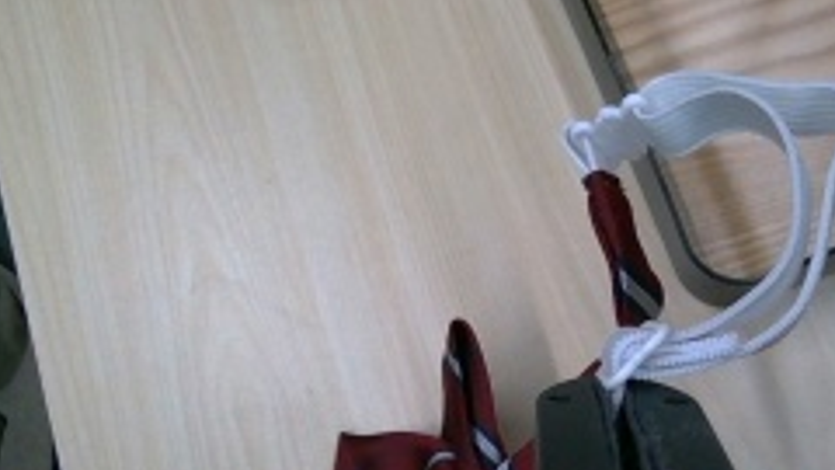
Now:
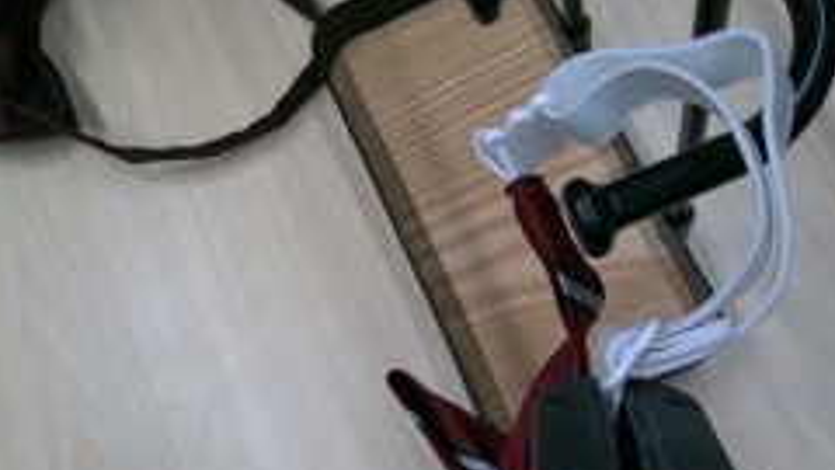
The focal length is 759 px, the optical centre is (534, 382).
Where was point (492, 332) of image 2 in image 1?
[693, 171]
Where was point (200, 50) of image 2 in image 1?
out of view
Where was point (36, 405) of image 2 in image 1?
[158, 221]
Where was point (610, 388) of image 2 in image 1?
on the gripper
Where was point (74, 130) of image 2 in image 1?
out of view
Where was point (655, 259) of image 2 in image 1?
out of view
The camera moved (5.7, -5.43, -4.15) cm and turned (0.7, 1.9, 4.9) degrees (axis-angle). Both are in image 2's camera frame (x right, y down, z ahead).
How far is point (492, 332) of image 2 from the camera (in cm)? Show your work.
Match in image 1: (693, 171)
Lens distortion: small
Without the rotation = (693, 171) rotated by (-0.7, -1.9, -4.9) degrees = (648, 171)
Shift in y = 171 − 332 = -161 px
Pixels from centre = 171 − 382 = -211 px
Depth = (focal length × move down − pixels from centre × move ahead) / shift = (759 × (-5.43) − (-211) × (-4.15)) / (-161) = (-4121.37 − 875.65) / (-161) = -4997.02 / (-161) = 31.0 cm
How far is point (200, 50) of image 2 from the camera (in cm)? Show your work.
Match in image 1: out of view, so can't triangulate
Depth by eye ≈ 34.6 cm
